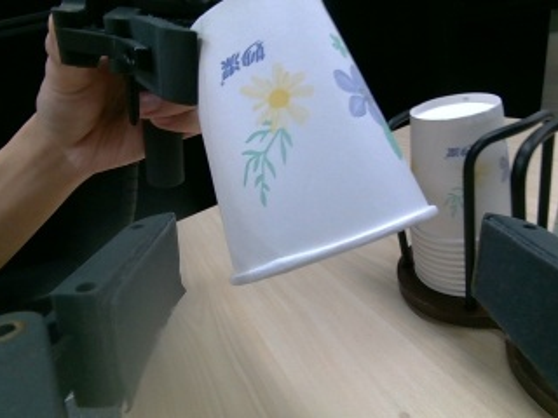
Q1. what depth is the spot at pixel 243,272 at
I need it in cm. Number only.
A1. 11.9

Q2. What's the distance from my viewpoint to the spot at pixel 124,324? I need it in cm. Number only.
A2. 6.9

Q3. Depth to the spot at pixel 82,80, please. I need it in cm. Number only.
A3. 22.1

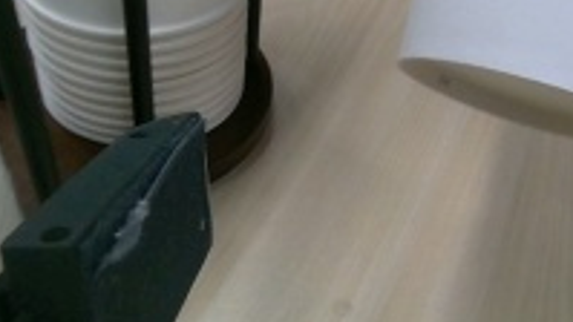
Q4. what depth is the spot at pixel 436,199 at
I need it in cm. Number only.
A4. 24.0

Q5. What's the distance from my viewpoint to the spot at pixel 338,300? I need it in cm. Number only.
A5. 20.9

Q6. Depth to the spot at pixel 136,240, please. I need it in cm. Number only.
A6. 7.7

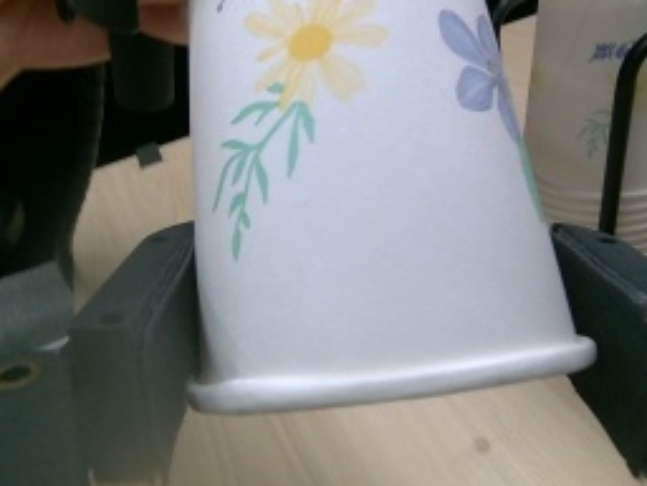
Q7. what depth is the spot at pixel 633,226 at
I need it in cm. Number only.
A7. 22.7

Q8. What's the distance from my viewpoint to the spot at pixel 628,434? I need it in cm. Number only.
A8. 7.2

Q9. Depth to the spot at pixel 554,175, please. I need it in cm. Number only.
A9. 23.1

